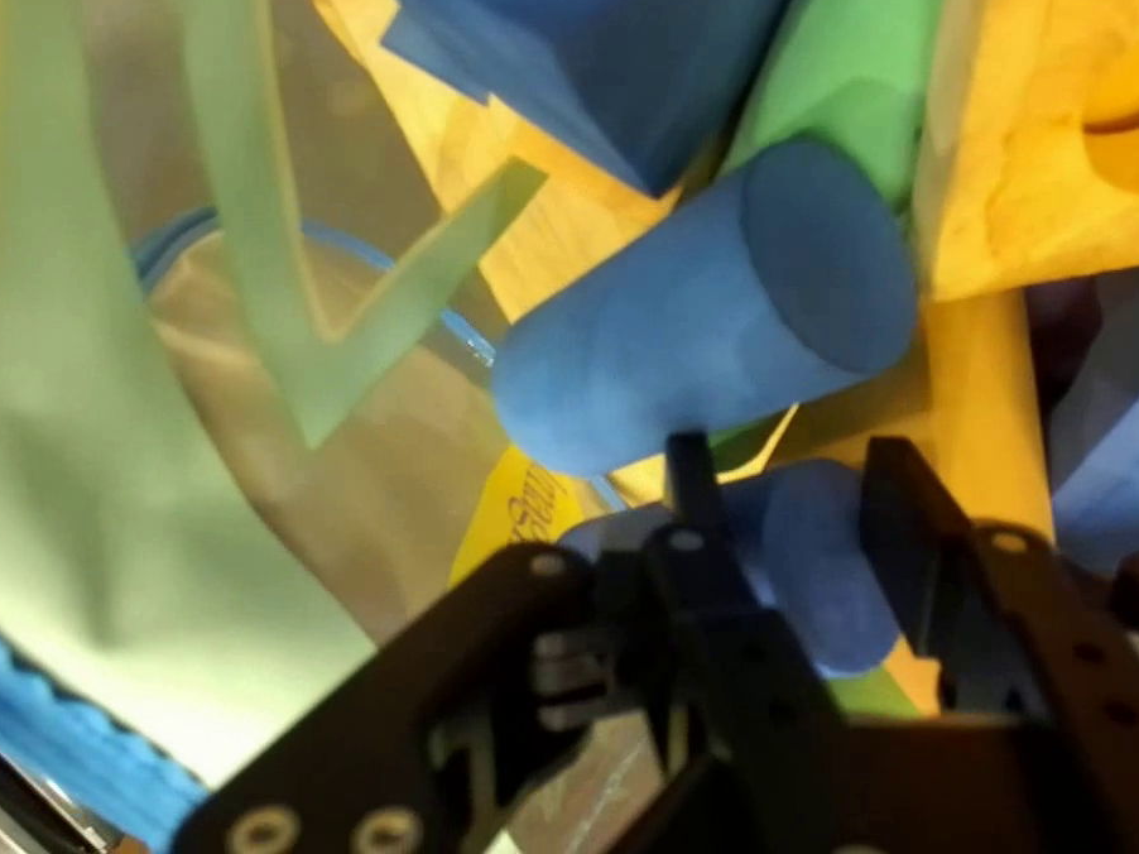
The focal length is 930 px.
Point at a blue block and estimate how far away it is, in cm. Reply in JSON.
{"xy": [743, 312], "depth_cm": 13.8}
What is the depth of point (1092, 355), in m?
0.192
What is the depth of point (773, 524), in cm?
14.8
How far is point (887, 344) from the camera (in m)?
0.147
